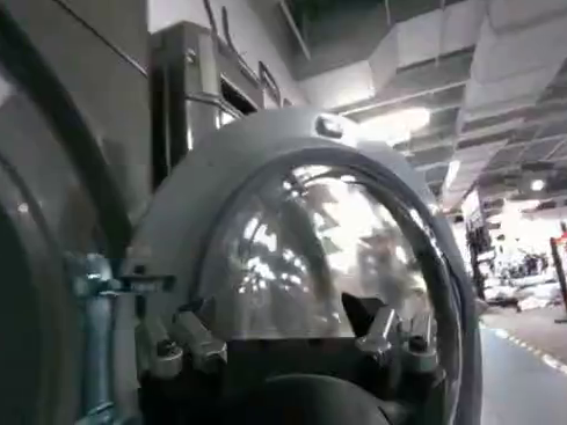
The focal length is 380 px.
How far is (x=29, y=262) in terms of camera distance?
0.269 m

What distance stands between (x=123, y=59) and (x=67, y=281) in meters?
0.240

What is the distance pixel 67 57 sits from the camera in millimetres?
323

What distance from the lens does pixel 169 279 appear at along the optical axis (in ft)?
1.153

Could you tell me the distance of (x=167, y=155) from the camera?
1.680 ft

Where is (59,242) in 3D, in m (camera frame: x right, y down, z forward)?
(-0.176, 0.024, 0.291)

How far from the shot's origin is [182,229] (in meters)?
0.371

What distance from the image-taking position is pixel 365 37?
17.762ft

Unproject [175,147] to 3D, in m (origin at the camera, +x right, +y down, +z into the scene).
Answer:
(-0.147, -0.088, 0.516)

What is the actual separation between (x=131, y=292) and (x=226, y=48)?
473mm

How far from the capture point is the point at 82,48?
0.344 m

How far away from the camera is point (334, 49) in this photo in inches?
219.41

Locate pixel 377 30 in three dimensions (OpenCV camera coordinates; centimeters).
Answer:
(129.0, -251.2, 536.3)

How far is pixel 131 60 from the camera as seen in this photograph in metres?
0.407

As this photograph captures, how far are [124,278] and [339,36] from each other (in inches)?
233.29
